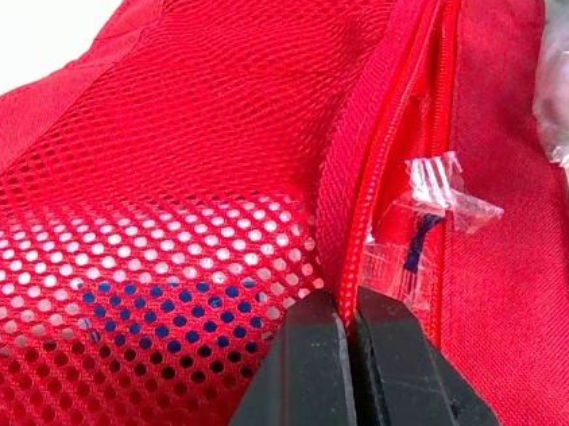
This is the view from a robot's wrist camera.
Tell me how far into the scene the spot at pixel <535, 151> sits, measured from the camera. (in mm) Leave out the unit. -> 155
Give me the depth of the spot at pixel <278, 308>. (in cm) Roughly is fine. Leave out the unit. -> 10
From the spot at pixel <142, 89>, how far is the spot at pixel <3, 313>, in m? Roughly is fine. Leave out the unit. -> 0.07
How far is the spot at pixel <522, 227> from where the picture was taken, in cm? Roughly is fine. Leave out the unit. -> 14
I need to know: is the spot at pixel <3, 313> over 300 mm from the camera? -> Nope
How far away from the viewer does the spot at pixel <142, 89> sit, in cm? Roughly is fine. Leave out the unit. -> 15
